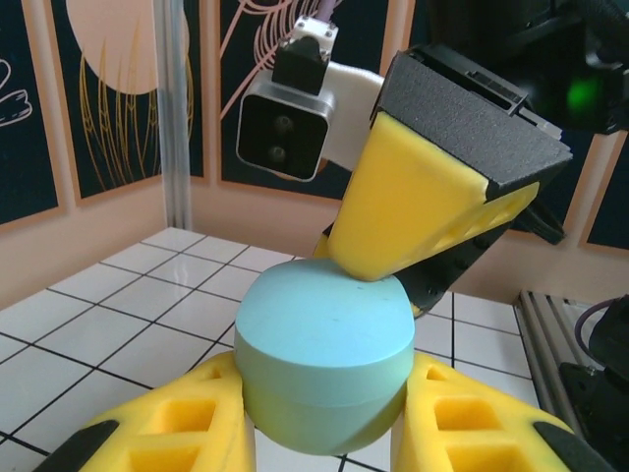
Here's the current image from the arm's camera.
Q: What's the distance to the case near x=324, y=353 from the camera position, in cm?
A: 6.9 centimetres
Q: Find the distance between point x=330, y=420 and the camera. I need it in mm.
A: 70 millimetres
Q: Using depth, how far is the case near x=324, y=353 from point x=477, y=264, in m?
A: 0.726 metres
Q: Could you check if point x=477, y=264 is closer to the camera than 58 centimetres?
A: no
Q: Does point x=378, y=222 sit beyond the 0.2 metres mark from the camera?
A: no
